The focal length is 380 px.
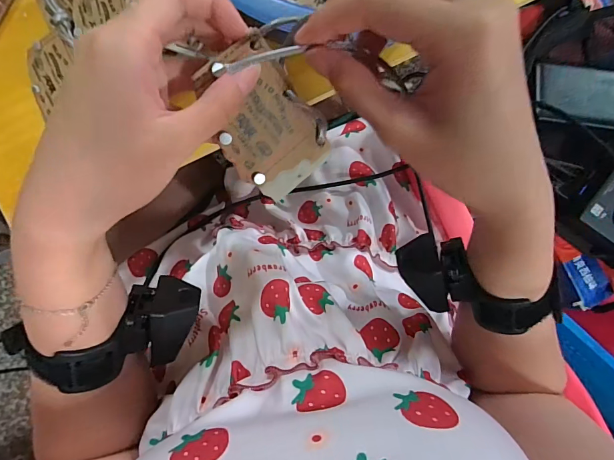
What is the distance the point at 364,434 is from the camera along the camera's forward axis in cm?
18.4

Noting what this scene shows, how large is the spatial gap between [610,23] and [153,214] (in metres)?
0.560

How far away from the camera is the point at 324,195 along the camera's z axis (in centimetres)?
41.6

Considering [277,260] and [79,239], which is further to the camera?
[277,260]

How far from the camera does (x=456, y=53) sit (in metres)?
0.136

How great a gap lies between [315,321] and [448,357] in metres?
0.117

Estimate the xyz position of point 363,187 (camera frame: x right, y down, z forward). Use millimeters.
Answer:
(64, -48, 419)

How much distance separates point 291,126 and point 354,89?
62mm

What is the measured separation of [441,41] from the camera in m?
0.137

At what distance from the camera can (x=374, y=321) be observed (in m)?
0.300

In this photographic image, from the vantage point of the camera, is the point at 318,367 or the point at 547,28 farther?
the point at 547,28

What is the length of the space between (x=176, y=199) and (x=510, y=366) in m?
0.375

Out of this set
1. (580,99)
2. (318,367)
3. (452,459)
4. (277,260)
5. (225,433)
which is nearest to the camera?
(452,459)

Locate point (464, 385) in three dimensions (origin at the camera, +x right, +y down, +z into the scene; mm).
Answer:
(120, 118, 281)

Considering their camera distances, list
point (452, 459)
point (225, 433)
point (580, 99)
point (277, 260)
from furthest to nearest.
1. point (580, 99)
2. point (277, 260)
3. point (225, 433)
4. point (452, 459)

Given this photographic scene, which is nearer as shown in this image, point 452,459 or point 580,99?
point 452,459

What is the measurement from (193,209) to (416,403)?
0.340 m

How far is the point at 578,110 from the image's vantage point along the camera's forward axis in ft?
1.279

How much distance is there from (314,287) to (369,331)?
0.056 metres

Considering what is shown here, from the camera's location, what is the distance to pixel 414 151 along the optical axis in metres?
0.168

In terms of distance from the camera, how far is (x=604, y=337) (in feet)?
2.237

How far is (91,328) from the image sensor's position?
0.714 ft

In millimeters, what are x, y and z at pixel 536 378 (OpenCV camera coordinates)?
(170, 110, 271)
